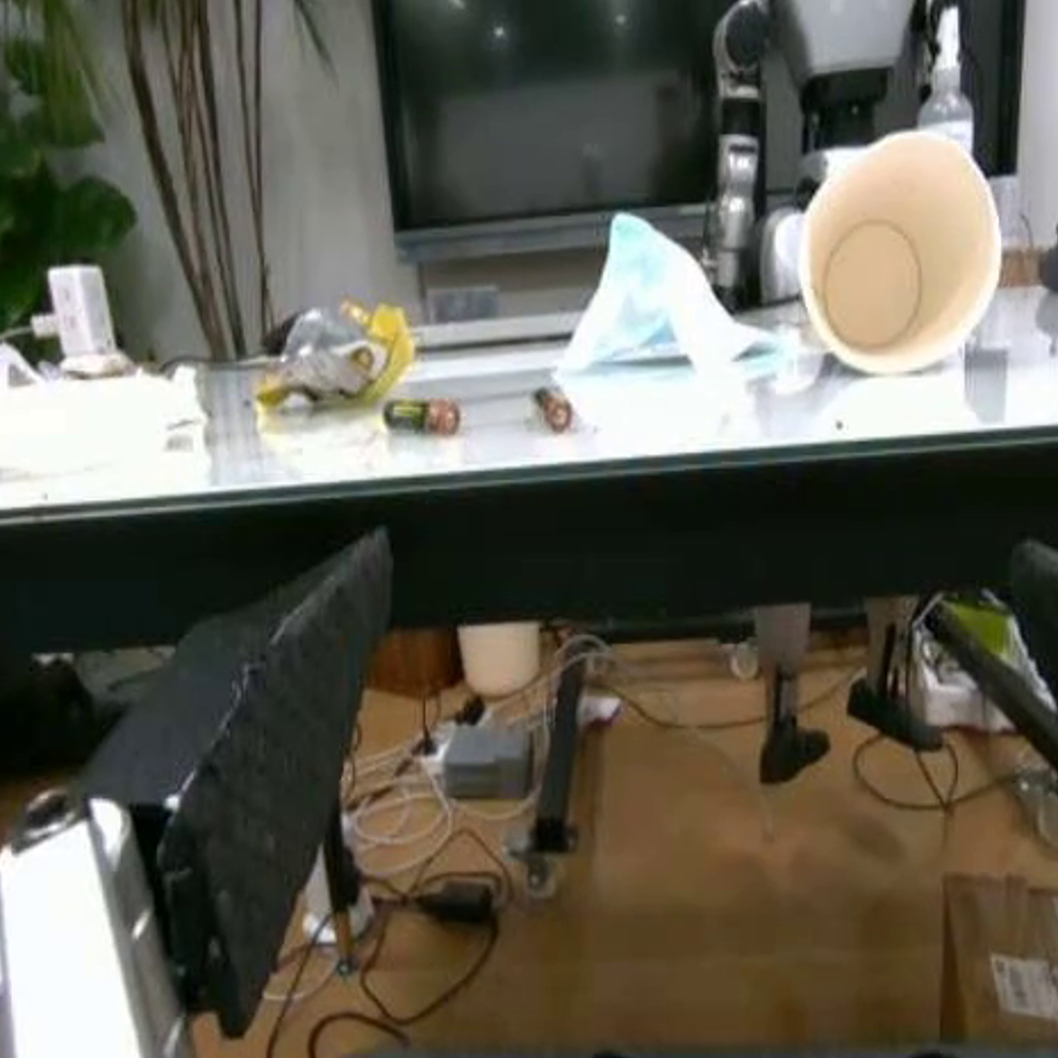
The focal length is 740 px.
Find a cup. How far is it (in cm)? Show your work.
Location: (886, 219)
Endpoints: (800, 270), (1000, 237)
Apparent size = √((1000 − 800)² + (270 − 237)²) = 203 px
Physical size ≈ 9.2 cm
Distance = focal length × physical size / apparent size = 740 × 9.2 / 203 = 33.5 cm
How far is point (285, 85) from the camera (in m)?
2.44
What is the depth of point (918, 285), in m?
0.37
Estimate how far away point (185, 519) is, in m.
0.26
